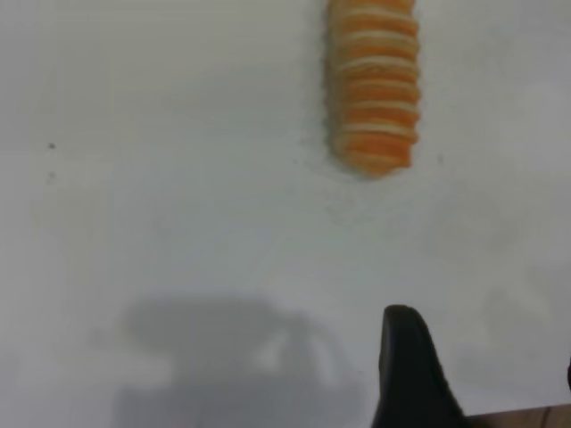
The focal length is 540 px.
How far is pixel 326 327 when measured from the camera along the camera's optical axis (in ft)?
1.214

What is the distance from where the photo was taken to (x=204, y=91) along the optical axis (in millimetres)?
389

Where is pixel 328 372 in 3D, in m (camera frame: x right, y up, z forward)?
(0.025, -0.101, 0.365)

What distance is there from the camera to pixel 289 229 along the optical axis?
1.243ft

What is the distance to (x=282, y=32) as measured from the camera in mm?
404

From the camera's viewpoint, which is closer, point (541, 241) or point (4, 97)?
point (4, 97)

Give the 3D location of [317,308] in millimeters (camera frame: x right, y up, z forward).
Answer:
(17, -60, 371)

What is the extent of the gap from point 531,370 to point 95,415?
0.957ft

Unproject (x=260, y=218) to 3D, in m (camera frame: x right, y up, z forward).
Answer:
(-0.022, 0.002, 0.378)

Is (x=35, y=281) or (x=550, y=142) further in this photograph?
(x=550, y=142)

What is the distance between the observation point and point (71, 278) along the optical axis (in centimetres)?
35.5

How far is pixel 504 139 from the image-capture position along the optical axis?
411mm

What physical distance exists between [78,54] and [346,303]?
0.253m

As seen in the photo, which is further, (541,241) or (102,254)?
(541,241)

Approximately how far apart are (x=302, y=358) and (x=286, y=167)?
133 mm

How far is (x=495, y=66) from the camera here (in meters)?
0.420

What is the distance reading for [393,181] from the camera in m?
0.395

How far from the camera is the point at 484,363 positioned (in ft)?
1.247

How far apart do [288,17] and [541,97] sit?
0.658 ft

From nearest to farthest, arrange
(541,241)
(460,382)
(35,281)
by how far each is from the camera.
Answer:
(35,281)
(460,382)
(541,241)

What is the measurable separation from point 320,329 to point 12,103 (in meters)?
0.257

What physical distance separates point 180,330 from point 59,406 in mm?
85

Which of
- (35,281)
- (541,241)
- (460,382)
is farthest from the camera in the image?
(541,241)
